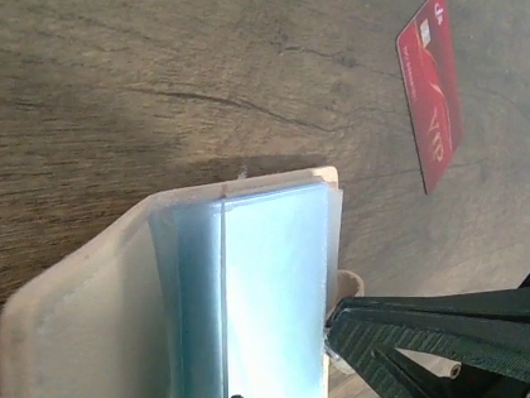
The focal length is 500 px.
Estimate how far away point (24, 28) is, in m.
0.094
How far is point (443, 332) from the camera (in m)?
0.154
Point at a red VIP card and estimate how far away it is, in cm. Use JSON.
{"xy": [424, 42], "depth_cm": 22.6}
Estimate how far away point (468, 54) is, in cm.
27.0
